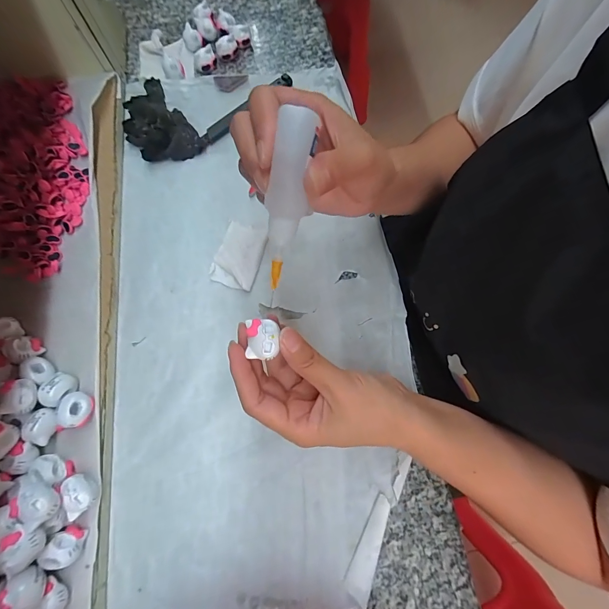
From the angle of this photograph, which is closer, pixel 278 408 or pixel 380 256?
pixel 278 408

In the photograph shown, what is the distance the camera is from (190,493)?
251 mm

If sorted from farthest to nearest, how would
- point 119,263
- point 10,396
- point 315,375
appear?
point 119,263 → point 10,396 → point 315,375

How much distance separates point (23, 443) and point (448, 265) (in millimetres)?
336

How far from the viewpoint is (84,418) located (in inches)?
9.57

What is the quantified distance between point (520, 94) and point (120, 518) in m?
0.426

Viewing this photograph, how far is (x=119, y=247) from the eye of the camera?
30.5 centimetres

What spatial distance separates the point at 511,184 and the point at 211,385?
0.264 meters

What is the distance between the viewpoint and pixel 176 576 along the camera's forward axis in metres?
0.235

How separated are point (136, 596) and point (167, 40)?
568 mm

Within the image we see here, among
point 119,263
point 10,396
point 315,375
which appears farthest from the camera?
point 119,263

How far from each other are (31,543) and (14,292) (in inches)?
7.95

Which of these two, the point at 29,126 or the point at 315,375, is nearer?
the point at 315,375

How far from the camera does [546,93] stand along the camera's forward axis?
0.189 metres

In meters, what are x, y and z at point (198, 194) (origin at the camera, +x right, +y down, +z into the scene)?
(-0.109, -0.114, 0.334)

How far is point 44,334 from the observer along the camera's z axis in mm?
280

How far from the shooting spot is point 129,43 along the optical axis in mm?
398

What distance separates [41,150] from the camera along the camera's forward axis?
0.308 m

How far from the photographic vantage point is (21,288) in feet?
0.946

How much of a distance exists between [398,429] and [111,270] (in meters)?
0.274

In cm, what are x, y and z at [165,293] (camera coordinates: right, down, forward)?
(-12.9, -1.1, 30.1)

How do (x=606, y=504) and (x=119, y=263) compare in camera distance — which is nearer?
(x=606, y=504)

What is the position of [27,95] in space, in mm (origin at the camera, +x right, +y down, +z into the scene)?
(-289, -218, 337)
